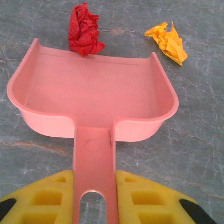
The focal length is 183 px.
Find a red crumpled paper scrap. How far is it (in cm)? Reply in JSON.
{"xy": [84, 30], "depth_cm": 20.2}
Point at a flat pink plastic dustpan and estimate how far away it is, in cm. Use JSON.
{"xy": [90, 88], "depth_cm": 18.9}
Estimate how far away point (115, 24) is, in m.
0.24
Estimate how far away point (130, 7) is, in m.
0.26
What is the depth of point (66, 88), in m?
0.18
